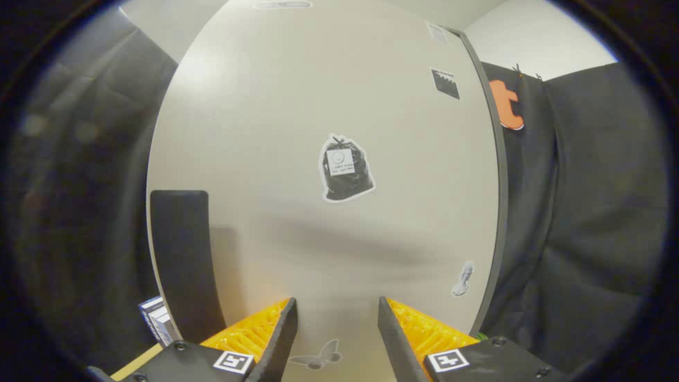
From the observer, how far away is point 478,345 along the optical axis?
0.188 feet

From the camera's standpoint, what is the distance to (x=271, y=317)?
11.4 cm

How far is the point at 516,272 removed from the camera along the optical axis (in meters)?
0.55

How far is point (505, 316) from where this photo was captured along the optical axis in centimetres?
55.3

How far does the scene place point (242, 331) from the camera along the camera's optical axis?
0.289ft

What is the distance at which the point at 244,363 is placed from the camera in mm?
55

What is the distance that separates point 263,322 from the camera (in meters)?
0.11

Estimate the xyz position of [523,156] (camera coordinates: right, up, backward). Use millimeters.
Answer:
(600, 151, -559)

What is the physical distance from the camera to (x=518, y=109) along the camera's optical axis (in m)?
0.58

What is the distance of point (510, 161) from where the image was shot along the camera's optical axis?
573 millimetres
